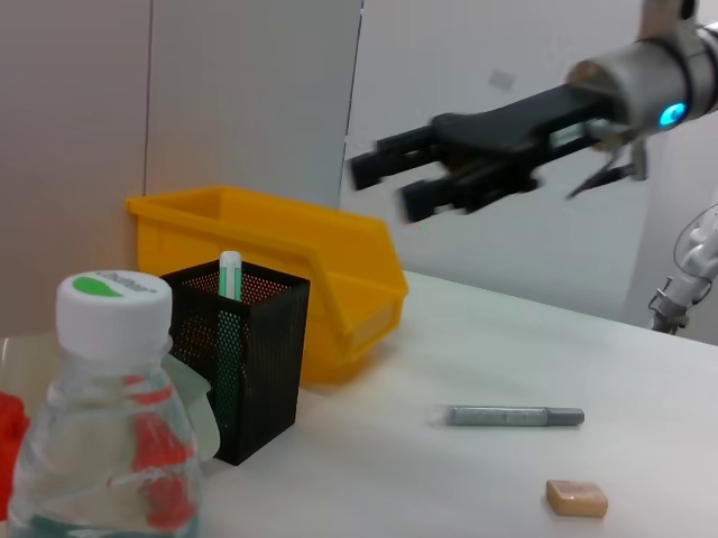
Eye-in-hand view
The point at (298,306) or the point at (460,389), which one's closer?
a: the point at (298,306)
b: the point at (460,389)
a
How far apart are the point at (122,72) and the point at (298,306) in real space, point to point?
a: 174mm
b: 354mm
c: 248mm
c
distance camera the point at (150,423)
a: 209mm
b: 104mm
a
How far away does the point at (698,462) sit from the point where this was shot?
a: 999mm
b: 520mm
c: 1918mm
b
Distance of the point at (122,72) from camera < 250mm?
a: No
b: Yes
a
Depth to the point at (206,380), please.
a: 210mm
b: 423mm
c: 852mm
b
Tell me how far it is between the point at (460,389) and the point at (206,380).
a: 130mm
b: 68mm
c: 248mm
c
